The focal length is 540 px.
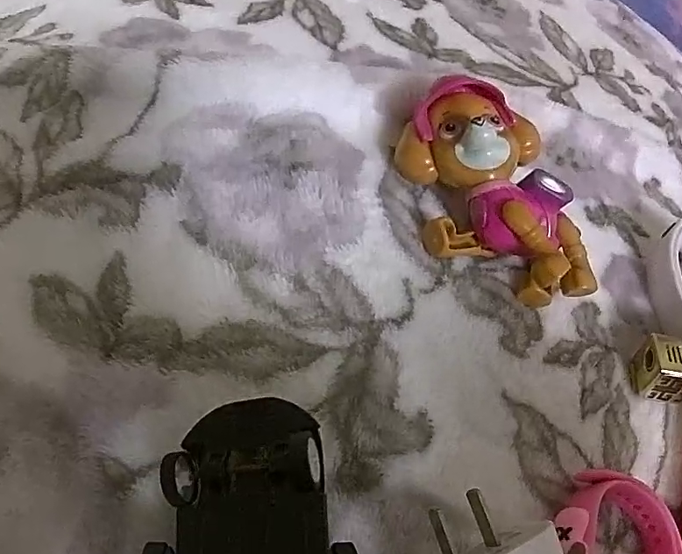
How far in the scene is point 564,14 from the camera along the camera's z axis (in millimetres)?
294

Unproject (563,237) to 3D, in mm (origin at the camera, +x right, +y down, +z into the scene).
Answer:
(73, -16, 167)

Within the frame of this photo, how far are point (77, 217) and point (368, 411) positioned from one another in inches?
3.99

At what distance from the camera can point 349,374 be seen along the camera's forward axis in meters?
0.145

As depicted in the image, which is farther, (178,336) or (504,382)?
(504,382)

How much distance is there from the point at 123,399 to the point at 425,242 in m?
0.102

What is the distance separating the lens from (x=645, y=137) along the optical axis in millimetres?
228

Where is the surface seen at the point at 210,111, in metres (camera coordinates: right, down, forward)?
(-0.041, -0.058, 0.175)

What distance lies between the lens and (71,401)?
0.122m

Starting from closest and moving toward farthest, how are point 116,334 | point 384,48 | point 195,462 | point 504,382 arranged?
point 195,462
point 116,334
point 504,382
point 384,48

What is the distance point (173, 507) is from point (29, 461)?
3.9 centimetres

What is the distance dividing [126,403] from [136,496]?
0.024 m

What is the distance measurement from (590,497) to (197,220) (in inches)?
5.50

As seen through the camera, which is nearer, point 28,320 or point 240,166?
point 28,320

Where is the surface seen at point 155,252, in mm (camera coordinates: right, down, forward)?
(-52, -8, 147)

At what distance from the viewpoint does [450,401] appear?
0.490 feet

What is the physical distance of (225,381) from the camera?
5.31 inches

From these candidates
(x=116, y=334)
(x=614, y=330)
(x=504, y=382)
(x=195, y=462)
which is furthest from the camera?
(x=614, y=330)

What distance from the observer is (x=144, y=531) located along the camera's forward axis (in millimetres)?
112

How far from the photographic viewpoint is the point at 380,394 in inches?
5.70

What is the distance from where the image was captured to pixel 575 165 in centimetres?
21.7

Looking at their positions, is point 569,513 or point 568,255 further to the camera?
point 568,255

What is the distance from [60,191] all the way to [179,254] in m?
0.045
